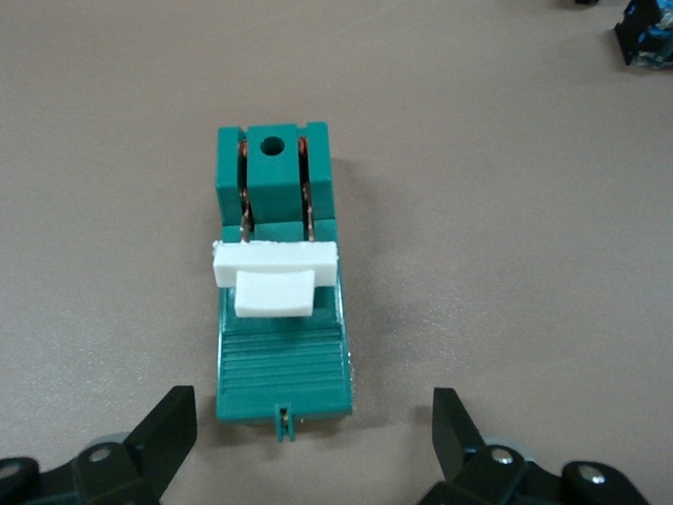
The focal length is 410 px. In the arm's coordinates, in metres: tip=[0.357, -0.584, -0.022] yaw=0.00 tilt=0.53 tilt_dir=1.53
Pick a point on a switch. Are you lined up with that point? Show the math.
Switch: at (282, 359)
Going straight down, the gripper lands at: (314, 411)
Offset right in the picture ≈ -0.008 m
Offset up in the picture ≈ 0.013 m
Picture right, in the arm's axes = (cos(yaw), sin(yaw)) = (cos(0.00), sin(0.00)) = (1.000, 0.000)
Picture up, in the arm's axes = (-sin(yaw), cos(yaw)) = (0.000, 1.000)
Move = offset right × picture right + offset up × picture up = -0.008 × (1.000, 0.000) + 0.013 × (0.000, 1.000) = (-0.008, 0.013) m
Goal = tip + move = (0.357, -0.584) + (-0.008, 0.013) = (0.349, -0.571) m
Distance to move = √((-0.008)² + 0.013²) = 0.015 m
Lined up (within 0.02 m)? 0.015 < 0.02, so yes
